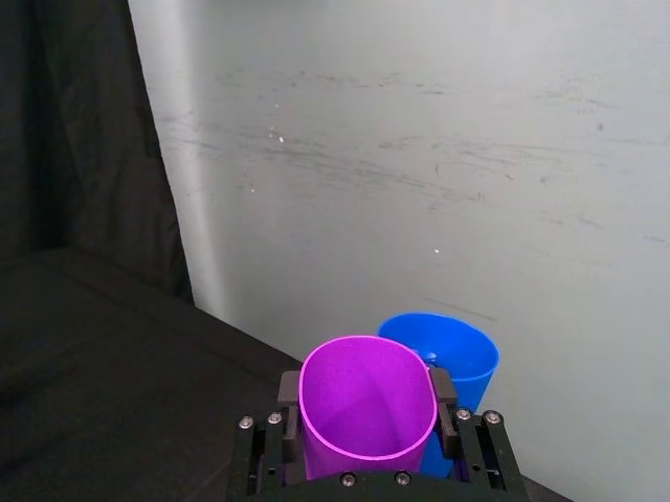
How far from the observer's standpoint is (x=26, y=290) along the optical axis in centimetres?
60.0

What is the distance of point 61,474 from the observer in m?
0.337

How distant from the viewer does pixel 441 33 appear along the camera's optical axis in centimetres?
53.3

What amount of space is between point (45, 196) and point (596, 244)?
86.3cm

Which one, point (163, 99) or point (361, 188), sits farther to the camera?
point (163, 99)

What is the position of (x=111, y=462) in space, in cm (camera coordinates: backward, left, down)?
(-34.8, 19.0, 18.0)

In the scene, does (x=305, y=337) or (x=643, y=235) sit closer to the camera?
(x=643, y=235)

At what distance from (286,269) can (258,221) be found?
4.59 inches

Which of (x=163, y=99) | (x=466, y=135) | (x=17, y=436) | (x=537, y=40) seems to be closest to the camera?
(x=17, y=436)

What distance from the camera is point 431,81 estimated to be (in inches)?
22.09

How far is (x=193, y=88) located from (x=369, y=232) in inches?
18.83

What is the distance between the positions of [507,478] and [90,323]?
1.810 feet

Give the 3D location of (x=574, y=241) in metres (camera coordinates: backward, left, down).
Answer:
(-0.526, -0.308, -0.014)

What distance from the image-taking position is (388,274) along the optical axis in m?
0.715

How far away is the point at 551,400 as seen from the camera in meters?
0.623

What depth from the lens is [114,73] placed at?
745 millimetres

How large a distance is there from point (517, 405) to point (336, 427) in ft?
1.948

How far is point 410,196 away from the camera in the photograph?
25.12 inches

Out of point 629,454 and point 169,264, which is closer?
point 629,454

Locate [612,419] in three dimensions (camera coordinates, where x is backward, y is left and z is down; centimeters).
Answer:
(-58.1, -39.7, 24.0)

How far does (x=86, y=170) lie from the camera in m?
0.772

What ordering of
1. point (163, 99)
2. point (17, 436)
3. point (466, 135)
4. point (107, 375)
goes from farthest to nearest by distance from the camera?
point (163, 99) > point (466, 135) > point (107, 375) > point (17, 436)

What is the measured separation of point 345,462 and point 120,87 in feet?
2.737
